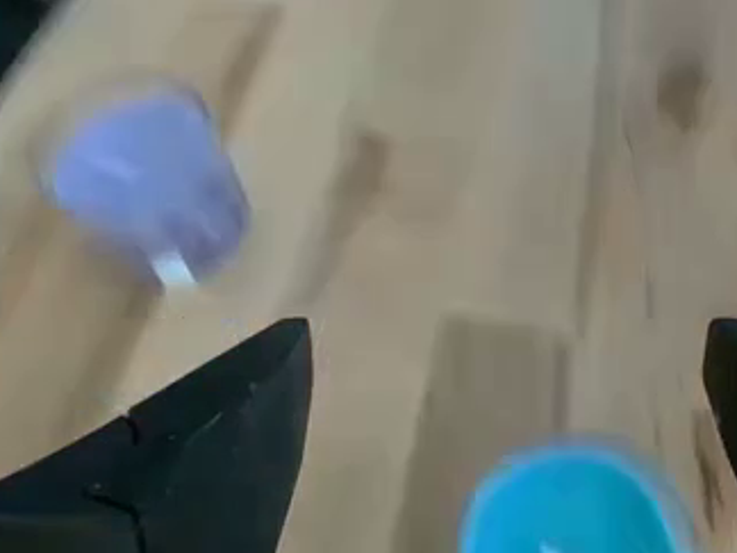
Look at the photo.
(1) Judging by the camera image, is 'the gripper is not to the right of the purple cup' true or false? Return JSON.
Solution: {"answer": "false"}
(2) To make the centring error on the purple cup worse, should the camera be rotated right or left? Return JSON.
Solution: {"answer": "right"}
